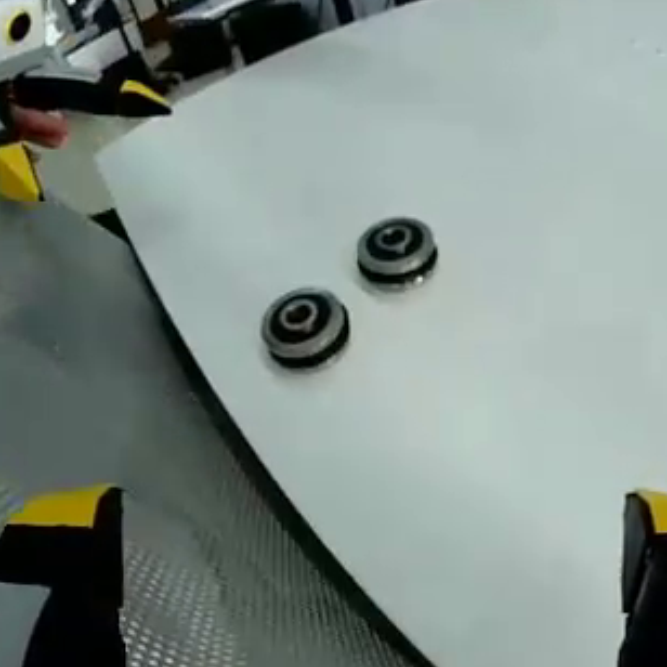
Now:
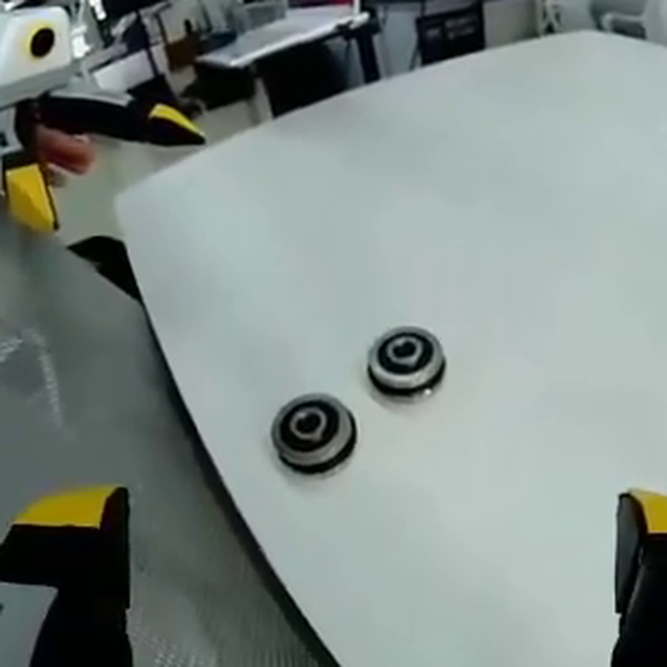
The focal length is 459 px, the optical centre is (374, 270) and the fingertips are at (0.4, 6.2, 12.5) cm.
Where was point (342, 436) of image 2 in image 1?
[333, 326]
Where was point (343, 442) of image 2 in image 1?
[335, 332]
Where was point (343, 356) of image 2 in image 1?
[331, 255]
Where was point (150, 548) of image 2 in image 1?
[148, 487]
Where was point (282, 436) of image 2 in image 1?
[272, 330]
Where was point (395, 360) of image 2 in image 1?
[384, 247]
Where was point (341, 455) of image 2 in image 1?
[333, 346]
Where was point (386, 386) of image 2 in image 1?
[376, 274]
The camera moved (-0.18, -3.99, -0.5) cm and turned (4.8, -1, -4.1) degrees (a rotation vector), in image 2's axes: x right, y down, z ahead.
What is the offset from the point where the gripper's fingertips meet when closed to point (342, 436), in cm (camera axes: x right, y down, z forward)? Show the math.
Same point in image 1: (333, 326)
Lens distortion: too large to triangulate
Estimated depth ~ 21.9 cm
Right of the camera ~ -1.6 cm
Down from the camera ~ 8.3 cm
From the fingertips = (right, down, depth) - fingertips = (-1.6, 8.3, 21.9) - (0.4, 6.2, 12.5) = (-2.0, 2.1, 9.4) cm
Between the fingers? no
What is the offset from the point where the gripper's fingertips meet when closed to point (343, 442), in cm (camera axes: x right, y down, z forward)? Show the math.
Same point in image 1: (335, 332)
Lens distortion: too large to triangulate
Estimated depth ~ 21.7 cm
Right of the camera ~ -1.6 cm
Down from the camera ~ 8.6 cm
From the fingertips = (right, down, depth) - fingertips = (-1.6, 8.6, 21.7) - (0.4, 6.2, 12.5) = (-2.0, 2.4, 9.2) cm
Between the fingers? no
